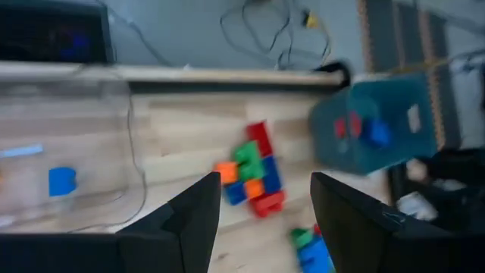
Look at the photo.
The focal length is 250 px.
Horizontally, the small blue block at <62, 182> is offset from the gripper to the left.
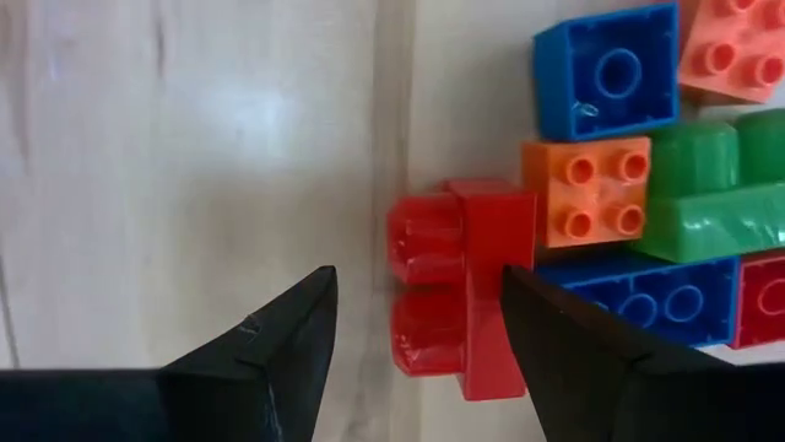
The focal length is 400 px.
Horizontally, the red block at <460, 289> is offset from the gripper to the right.
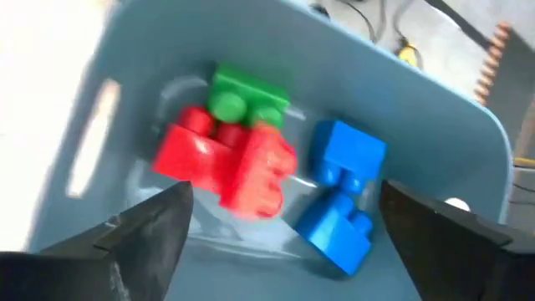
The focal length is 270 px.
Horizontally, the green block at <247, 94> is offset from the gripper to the left.
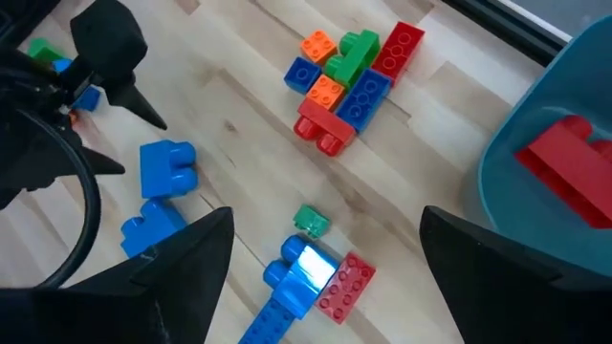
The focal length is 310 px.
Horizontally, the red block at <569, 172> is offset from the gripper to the right.
